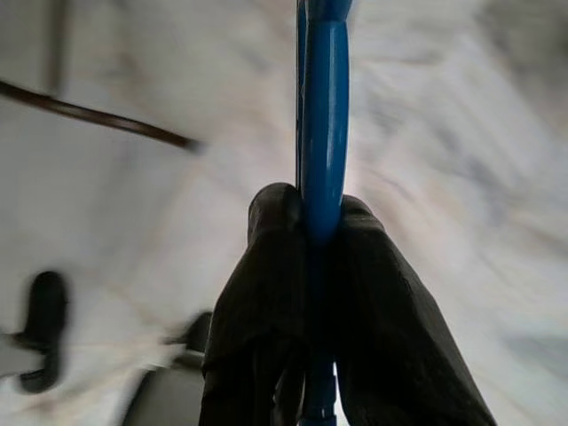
Q: Estimate depth: the spot at (358,174). Roughly is fine.
A: 67 cm
Q: how much further back is the spot at (164,82) compared to the spot at (110,364)
Roughly is fine.
A: 15 cm
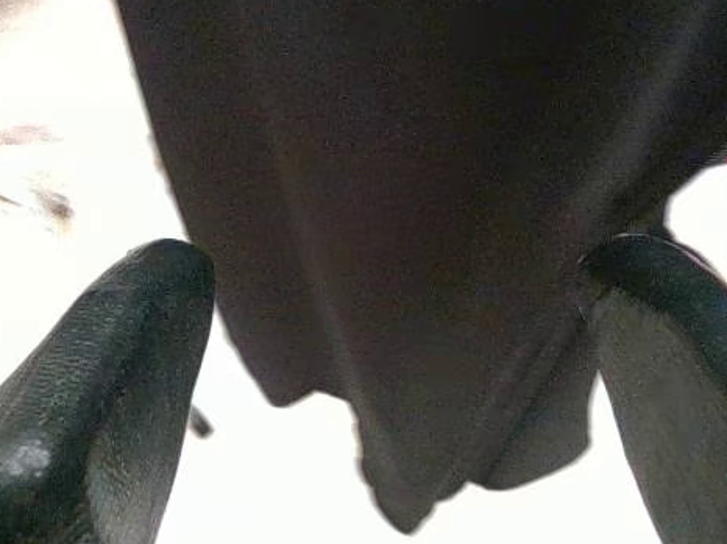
Q: Estimate depth: the spot at (128,317). Roughly is fine.
A: 7 cm
Q: how much further back is the spot at (56,148) compared to the spot at (100,287)
Roughly is fine.
A: 98 cm
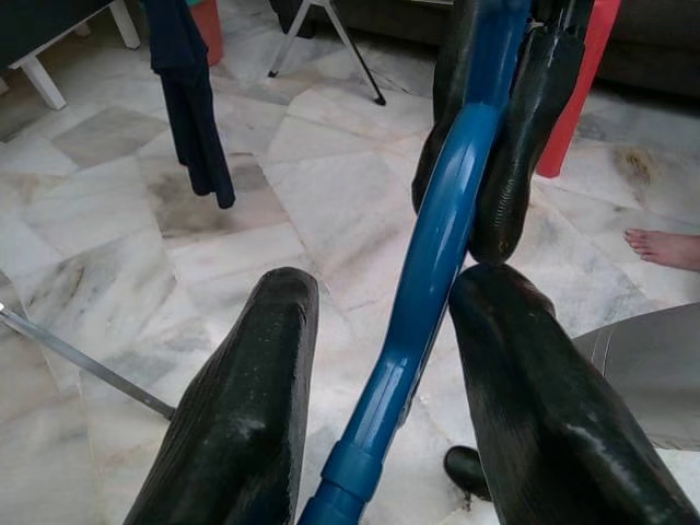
Q: Estimate depth: the spot at (154,197). Roughly is fine.
A: 120 cm
Q: how much further back is the spot at (19,350) compared to the spot at (494,211)
Roughly is fine.
A: 83 cm
